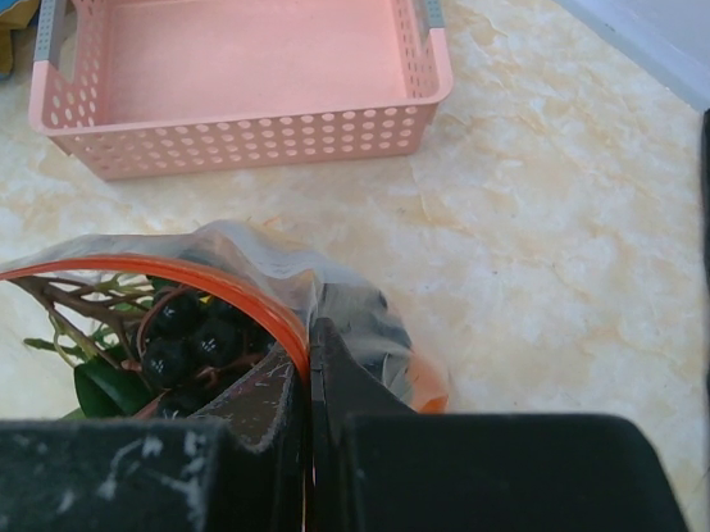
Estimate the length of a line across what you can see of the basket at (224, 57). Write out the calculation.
Actual size ≈ 29.6 cm
Opposite edges: (35, 63), (449, 63)
Apparent size = 449 - 35 = 414 px
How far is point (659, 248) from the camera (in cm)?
39.0
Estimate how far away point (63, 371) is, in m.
0.366
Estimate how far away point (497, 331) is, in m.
0.371
